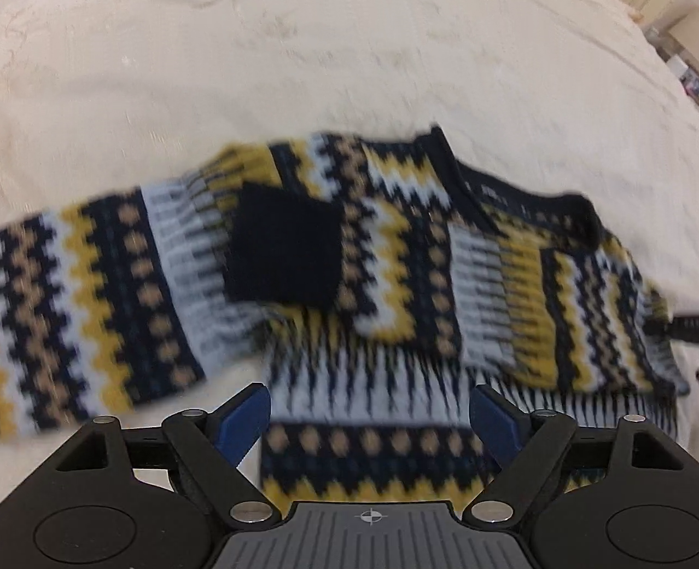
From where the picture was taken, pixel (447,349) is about 24cm away.
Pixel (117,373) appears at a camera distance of 18cm.
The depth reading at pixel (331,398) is 21cm.
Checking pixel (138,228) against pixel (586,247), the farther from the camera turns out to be pixel (586,247).
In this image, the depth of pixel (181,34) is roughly 30cm.
